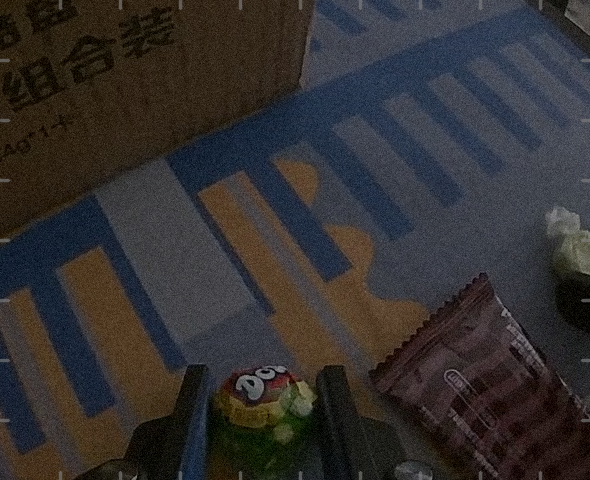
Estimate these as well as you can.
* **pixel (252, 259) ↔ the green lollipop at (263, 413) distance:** 0.051 m
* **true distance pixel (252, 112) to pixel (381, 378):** 0.096 m
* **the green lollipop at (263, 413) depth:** 0.104 m
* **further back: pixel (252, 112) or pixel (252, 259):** pixel (252, 112)
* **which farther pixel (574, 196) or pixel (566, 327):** pixel (574, 196)
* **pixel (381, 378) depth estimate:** 0.124 m
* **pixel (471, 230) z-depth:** 0.152 m
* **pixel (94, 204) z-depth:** 0.147 m
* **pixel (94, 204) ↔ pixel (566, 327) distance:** 0.153 m
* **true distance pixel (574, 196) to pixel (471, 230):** 0.049 m
